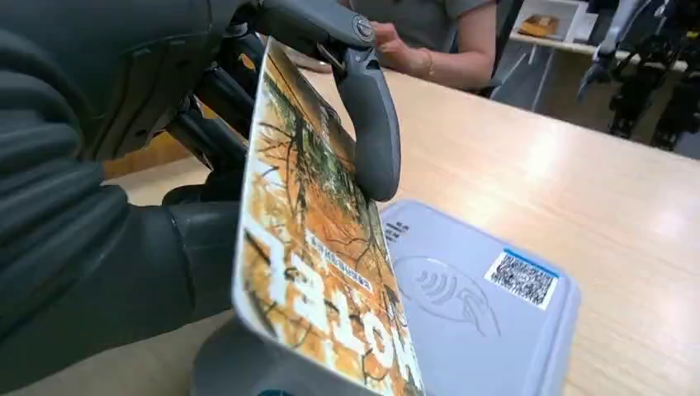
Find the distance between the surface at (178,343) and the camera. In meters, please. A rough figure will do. Its depth is about 0.12 m.
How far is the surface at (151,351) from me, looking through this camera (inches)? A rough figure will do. I'd say 5 in.
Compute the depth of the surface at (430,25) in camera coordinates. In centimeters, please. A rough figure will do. Depth: 83 cm.
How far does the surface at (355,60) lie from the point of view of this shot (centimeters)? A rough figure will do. The depth is 13 cm.
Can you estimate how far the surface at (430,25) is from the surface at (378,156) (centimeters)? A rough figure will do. I get 83 cm.
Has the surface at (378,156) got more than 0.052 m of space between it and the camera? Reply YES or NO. YES
